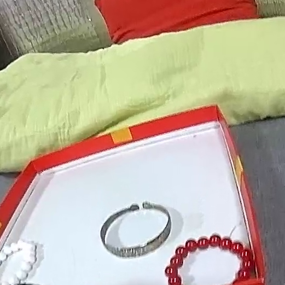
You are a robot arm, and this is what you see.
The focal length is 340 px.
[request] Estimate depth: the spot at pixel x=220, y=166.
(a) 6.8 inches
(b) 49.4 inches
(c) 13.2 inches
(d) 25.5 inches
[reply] (c) 13.2 inches
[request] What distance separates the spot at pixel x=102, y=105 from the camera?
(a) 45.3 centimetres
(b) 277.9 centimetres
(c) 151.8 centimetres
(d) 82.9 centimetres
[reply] (a) 45.3 centimetres
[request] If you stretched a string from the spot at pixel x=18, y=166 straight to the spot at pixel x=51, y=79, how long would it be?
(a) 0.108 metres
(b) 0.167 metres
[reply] (b) 0.167 metres
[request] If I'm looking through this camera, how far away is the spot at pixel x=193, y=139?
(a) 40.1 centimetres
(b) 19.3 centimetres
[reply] (a) 40.1 centimetres
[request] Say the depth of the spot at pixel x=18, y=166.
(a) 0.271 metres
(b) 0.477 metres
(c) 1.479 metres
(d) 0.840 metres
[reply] (b) 0.477 metres
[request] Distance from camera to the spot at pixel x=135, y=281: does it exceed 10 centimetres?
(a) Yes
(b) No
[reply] (a) Yes
